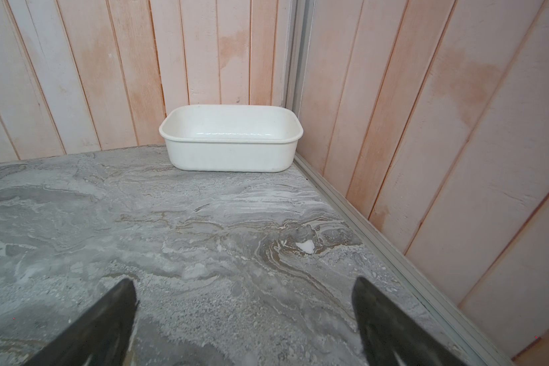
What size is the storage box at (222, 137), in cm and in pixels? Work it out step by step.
True size ≈ 22.1 cm
Edge pixels: (161, 136), (299, 139)
Size in the image = √((299 − 161)² + (139 − 136)²) = 138 px
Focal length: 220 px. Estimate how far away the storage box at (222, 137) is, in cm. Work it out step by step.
Depth = focal length × true size ÷ size in the image = 220 × 22.1 ÷ 138 = 35.2 cm
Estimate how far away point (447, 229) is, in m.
0.255
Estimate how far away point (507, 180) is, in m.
0.204
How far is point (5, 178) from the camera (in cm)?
37.1
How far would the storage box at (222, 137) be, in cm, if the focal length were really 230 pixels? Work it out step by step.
Depth = focal length × true size ÷ size in the image = 230 × 22.1 ÷ 138 = 36.8 cm
